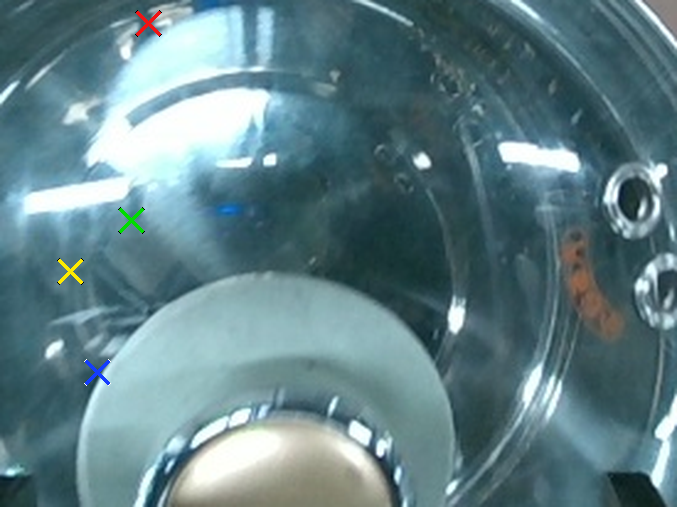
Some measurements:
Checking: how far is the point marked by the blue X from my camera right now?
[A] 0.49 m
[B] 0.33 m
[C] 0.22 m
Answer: [C]
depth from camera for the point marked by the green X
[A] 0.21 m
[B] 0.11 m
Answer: [A]
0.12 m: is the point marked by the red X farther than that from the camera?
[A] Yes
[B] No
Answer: [A]
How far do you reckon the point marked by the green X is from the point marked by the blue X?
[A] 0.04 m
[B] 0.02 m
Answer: [A]
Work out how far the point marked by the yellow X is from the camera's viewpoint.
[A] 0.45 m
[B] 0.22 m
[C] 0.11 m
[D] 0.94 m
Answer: [B]
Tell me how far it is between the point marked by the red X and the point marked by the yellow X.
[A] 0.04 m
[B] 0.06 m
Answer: [B]
